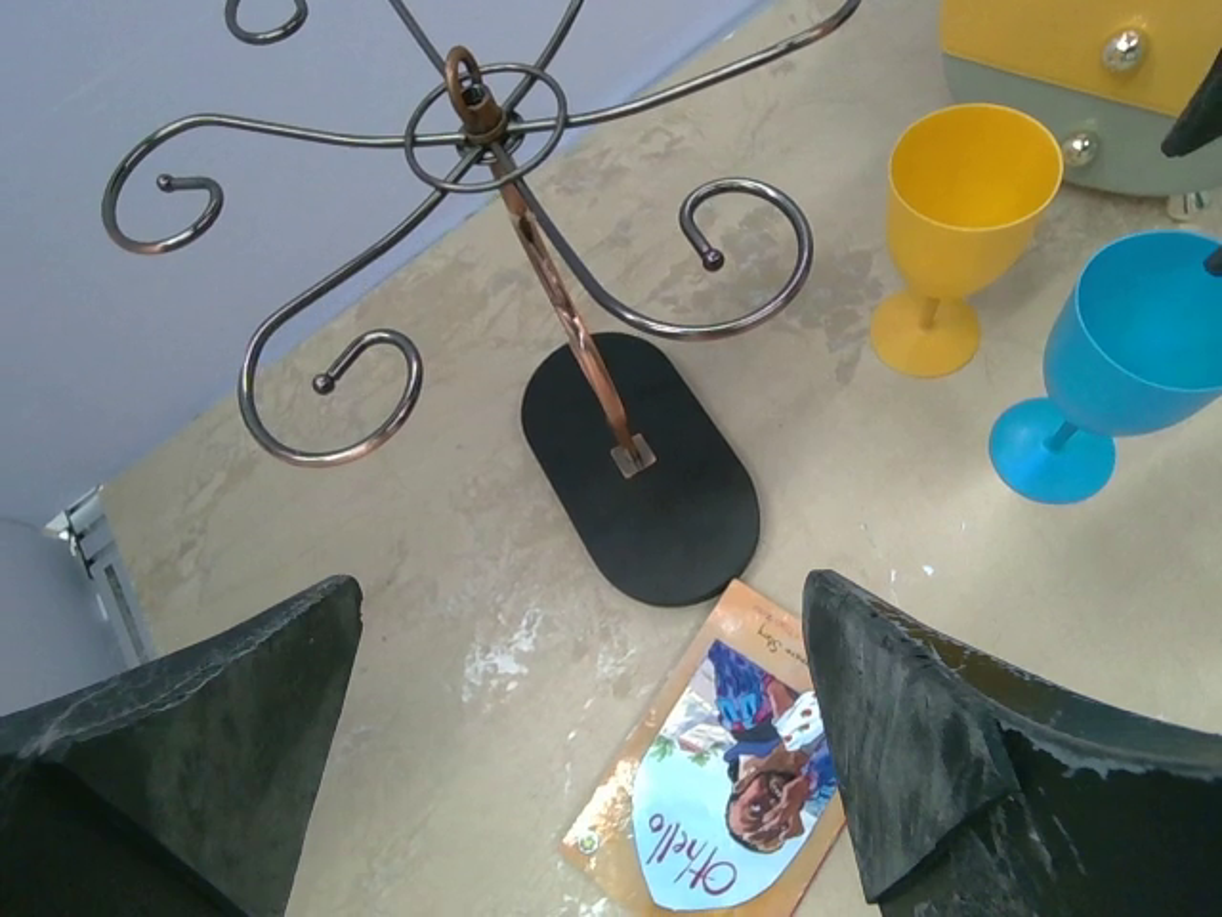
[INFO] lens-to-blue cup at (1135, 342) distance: 0.39 m
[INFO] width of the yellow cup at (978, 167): 0.08 m
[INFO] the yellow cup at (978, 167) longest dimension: 0.18 m
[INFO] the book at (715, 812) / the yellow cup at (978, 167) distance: 0.41 m
